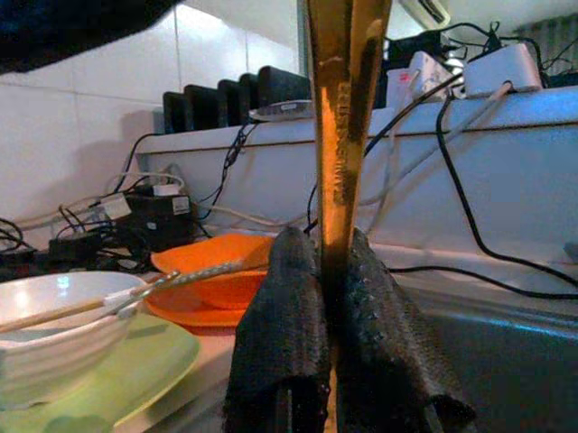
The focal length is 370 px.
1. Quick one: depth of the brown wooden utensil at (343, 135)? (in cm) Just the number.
6.5
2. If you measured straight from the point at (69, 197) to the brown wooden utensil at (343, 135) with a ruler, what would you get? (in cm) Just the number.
84.3
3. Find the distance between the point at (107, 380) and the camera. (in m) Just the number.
0.269
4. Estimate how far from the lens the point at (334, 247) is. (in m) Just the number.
0.073
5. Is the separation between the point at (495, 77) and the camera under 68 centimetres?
Yes.
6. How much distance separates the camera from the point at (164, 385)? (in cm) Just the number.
26.1
